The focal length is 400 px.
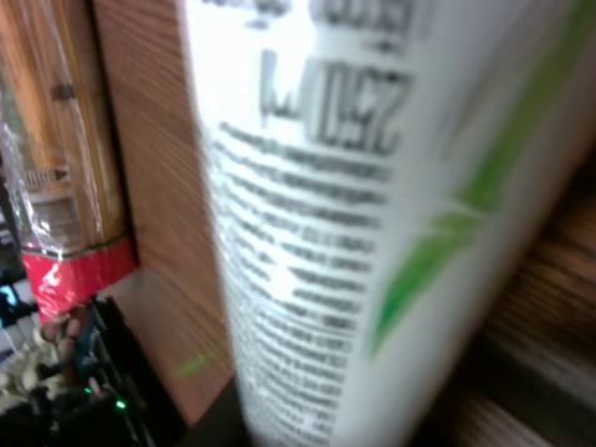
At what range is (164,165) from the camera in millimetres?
199

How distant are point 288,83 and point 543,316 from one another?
61mm

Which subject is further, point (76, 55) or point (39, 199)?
point (39, 199)

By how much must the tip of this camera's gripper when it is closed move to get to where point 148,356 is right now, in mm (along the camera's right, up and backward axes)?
(-149, -95, -302)

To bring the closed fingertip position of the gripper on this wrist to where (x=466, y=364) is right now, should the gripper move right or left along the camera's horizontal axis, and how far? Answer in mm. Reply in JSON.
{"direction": "right", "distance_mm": 33}

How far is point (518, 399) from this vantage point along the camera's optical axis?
0.080 m

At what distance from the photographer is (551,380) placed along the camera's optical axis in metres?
0.073

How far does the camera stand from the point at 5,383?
173.6 cm

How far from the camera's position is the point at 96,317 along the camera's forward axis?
45.8 cm

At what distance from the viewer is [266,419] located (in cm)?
7.5

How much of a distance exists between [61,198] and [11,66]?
0.245 ft

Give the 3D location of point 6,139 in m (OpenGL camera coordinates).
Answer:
(-0.158, 0.046, -0.224)

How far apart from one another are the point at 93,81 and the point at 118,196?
75mm

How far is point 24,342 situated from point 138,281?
7.046 ft

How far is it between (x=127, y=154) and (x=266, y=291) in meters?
0.213

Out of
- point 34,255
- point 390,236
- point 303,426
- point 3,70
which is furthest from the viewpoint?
point 34,255

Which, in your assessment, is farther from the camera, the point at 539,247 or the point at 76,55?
the point at 76,55

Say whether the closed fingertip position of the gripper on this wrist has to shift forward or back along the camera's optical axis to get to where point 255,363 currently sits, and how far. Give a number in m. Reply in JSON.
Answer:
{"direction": "back", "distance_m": 0.023}

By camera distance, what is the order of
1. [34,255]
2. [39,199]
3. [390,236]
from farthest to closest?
1. [34,255]
2. [39,199]
3. [390,236]

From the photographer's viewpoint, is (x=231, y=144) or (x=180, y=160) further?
(x=180, y=160)

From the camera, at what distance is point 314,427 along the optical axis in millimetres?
71

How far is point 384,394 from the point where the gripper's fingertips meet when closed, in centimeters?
2.8

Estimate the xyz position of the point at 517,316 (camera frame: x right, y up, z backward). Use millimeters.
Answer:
(42, -18, -75)

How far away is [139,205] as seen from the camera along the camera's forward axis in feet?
0.839

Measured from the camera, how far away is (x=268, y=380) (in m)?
0.071

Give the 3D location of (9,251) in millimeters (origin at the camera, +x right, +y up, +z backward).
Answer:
(-311, -30, -445)

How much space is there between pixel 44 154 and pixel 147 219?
6.5 centimetres
